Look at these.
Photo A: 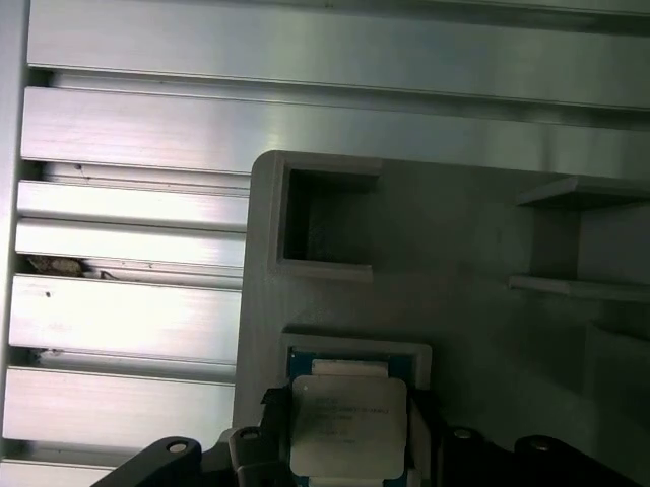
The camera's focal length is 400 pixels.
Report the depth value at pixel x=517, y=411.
16 centimeters from the camera.
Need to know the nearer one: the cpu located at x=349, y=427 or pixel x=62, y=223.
The cpu located at x=349, y=427 is nearer the lens.
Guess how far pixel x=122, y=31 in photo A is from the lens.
That's 17 centimeters.
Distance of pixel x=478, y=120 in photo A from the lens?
Looks like 17 centimeters.
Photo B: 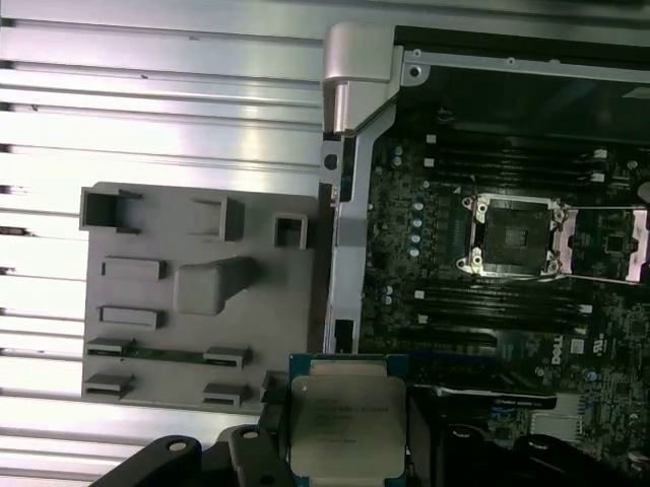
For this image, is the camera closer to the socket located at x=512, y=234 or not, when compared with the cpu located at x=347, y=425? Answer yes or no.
No.
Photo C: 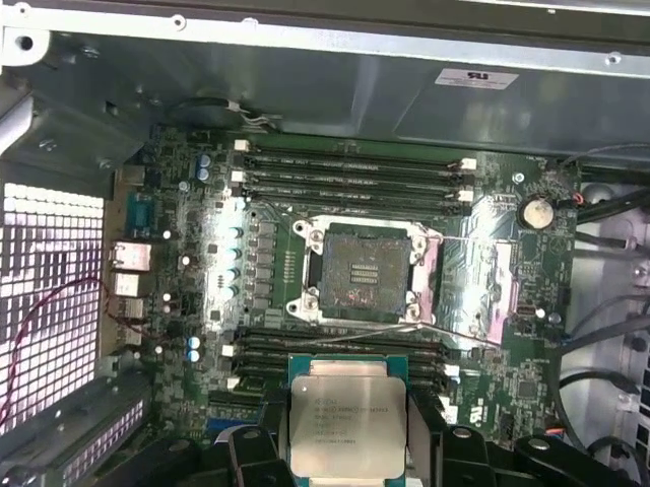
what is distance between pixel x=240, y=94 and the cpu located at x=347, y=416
17 centimeters or so.
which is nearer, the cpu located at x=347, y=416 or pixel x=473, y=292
the cpu located at x=347, y=416
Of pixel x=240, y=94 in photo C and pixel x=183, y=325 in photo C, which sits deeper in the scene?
Pixel x=183, y=325 in photo C is more distant.
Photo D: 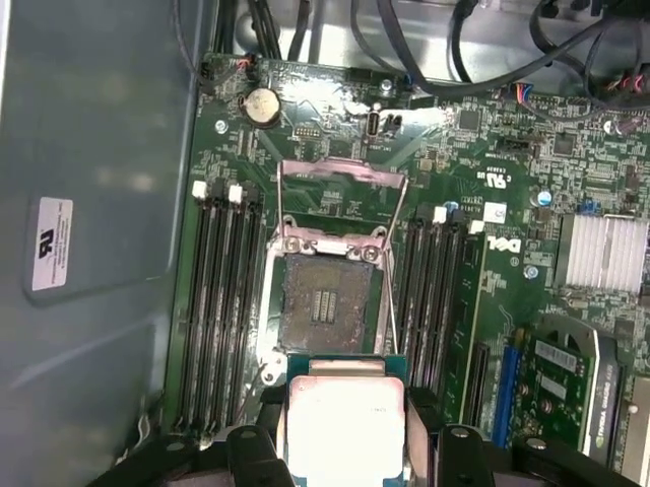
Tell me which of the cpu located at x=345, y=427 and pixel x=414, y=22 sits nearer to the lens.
It's the cpu located at x=345, y=427.
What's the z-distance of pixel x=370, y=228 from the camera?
Looks like 24 centimeters.
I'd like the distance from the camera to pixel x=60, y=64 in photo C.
It's roughly 15 centimeters from the lens.
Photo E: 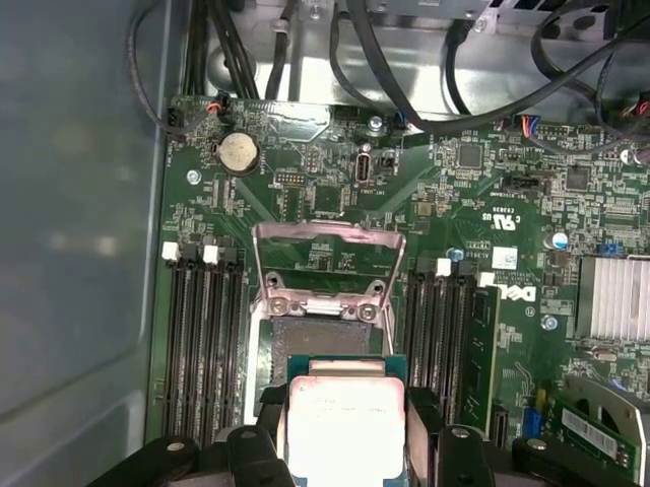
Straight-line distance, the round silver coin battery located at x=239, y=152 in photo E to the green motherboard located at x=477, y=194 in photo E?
Roughly 13 centimeters.
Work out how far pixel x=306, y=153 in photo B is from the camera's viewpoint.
I'd estimate 38 centimeters.
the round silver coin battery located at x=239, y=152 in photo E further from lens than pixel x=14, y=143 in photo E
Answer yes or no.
Yes.
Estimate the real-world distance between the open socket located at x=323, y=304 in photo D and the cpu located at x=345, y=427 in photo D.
10 centimeters
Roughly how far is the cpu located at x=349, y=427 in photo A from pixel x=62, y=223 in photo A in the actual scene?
Straight line: 15 centimeters.
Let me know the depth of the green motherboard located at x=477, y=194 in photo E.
22 centimeters.
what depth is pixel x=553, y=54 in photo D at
That's 22 centimeters.
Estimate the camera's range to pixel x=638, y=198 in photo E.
Somewhere near 21 centimeters.
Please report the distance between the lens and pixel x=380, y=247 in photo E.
I'd estimate 21 centimeters.
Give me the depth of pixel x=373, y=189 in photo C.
Pixel x=373, y=189 in photo C sits about 28 centimeters away.
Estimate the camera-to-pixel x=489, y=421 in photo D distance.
Maybe 25 centimeters.
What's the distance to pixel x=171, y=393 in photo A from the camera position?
The camera is 17 centimeters from pixel x=171, y=393 in photo A.
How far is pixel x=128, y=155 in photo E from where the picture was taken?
It's roughly 18 centimeters from the lens.
